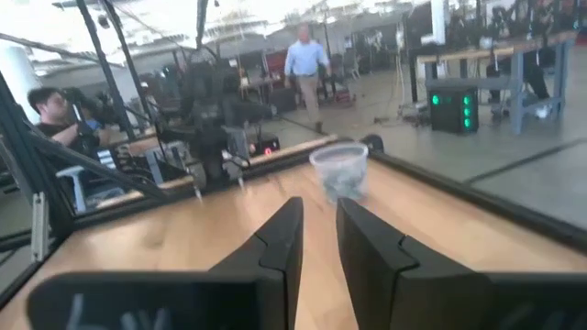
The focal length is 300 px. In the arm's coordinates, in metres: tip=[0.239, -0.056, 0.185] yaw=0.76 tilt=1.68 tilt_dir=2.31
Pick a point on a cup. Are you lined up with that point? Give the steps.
Cup: at (339, 170)
Going straight down, the gripper lands: below the picture
Offset right in the picture: about 0.047 m
Offset up in the picture: about 0.380 m
Picture right, in the arm's axes = (cos(yaw), sin(yaw)) = (cos(0.76), sin(0.76)) = (0.725, 0.689)
Picture up, in the arm's axes = (-sin(yaw), cos(yaw)) = (-0.689, 0.725)
Move = offset right * picture right + offset up * picture up = 0.047 * (0.725, 0.689) + 0.380 * (-0.689, 0.725) = (-0.228, 0.308) m
Goal = tip + move = (0.239, -0.056) + (-0.228, 0.308) = (0.011, 0.252) m
Length of the move = sqrt((-0.228)^2 + 0.308^2) = 0.383 m
Lined up (within 0.02 m)? 0.383 >= 0.02, so no
